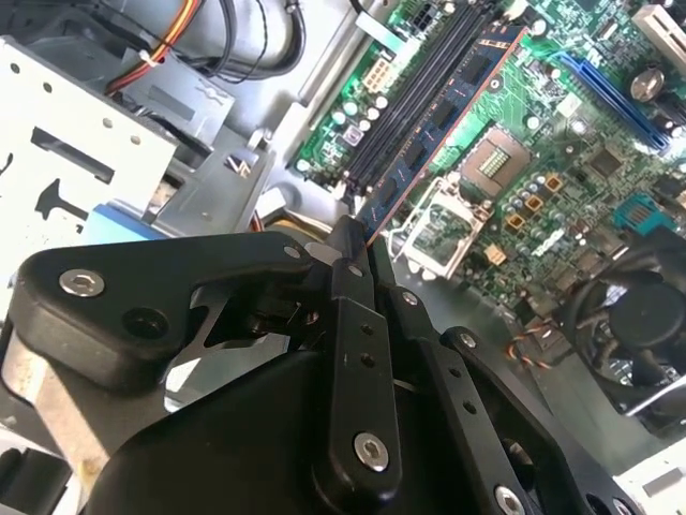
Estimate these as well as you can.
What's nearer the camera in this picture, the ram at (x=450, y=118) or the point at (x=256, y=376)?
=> the point at (x=256, y=376)
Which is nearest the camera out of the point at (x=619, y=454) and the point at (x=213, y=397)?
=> the point at (x=213, y=397)
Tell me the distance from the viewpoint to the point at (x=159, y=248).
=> approx. 85 mm
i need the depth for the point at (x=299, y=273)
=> approx. 108 mm
